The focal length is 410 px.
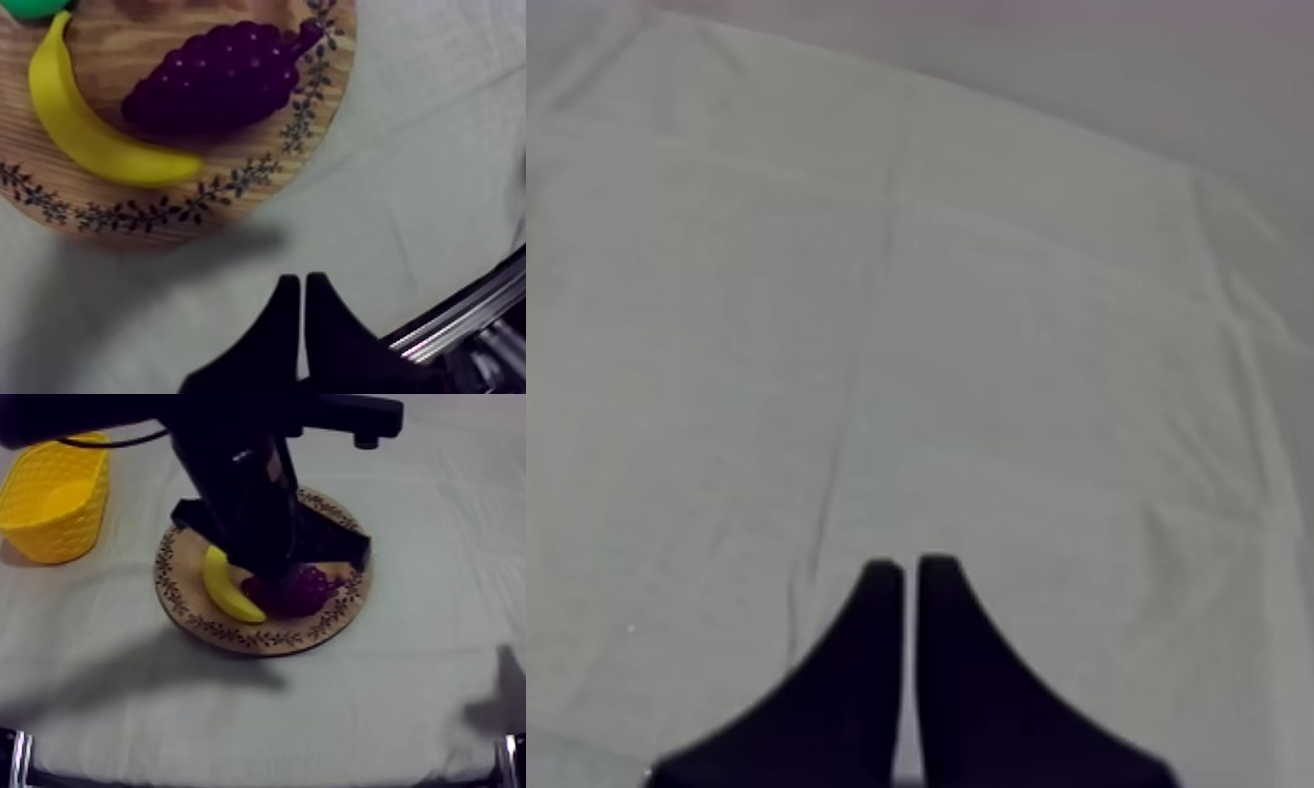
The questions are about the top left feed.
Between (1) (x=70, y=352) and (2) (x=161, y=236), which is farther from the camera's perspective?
(1) (x=70, y=352)

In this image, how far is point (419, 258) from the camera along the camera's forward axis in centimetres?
33.3

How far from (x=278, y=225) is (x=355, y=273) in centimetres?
7.8

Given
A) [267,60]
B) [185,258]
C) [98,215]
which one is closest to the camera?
[267,60]

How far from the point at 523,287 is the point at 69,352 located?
45.0 centimetres

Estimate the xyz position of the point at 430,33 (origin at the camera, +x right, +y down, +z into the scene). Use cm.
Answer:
(13.5, -13.4, 29.2)

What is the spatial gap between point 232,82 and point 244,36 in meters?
0.031

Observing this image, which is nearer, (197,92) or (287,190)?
(197,92)

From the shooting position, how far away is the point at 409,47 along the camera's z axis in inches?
11.52

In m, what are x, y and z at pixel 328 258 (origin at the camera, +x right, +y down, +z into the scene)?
(0.052, 0.050, 0.321)

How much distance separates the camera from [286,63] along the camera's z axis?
24.0 centimetres

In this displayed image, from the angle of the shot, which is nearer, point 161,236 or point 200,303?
point 161,236

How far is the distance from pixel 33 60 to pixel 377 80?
25.4cm

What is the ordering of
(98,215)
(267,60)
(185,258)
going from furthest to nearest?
(185,258) → (98,215) → (267,60)

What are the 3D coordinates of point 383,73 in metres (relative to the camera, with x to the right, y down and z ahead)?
(0.092, -0.096, 0.295)

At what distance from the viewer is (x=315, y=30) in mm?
241

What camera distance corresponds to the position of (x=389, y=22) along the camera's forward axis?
287 millimetres

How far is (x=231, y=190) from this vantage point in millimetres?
291

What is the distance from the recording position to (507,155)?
1.060 ft

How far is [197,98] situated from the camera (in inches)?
9.41

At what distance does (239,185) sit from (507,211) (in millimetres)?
252

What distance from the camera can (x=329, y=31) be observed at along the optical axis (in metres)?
0.275

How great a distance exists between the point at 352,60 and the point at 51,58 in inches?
8.39
